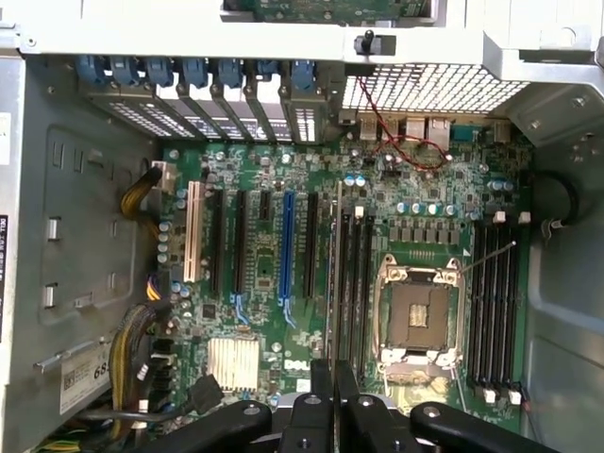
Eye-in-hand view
From this vantage point, how far off is the surface at (255,275) (inches)?

13.0

closest to cam between the surface at (378,109) and the surface at (457,47)?

surface at (457,47)

Estimate the camera's range to the surface at (522,244). I need it in inches.

12.5

Tell me the distance from the viewpoint to the surface at (69,414). I need it in inches.

9.3

depth of the surface at (491,337)
I need it in inches.

12.5

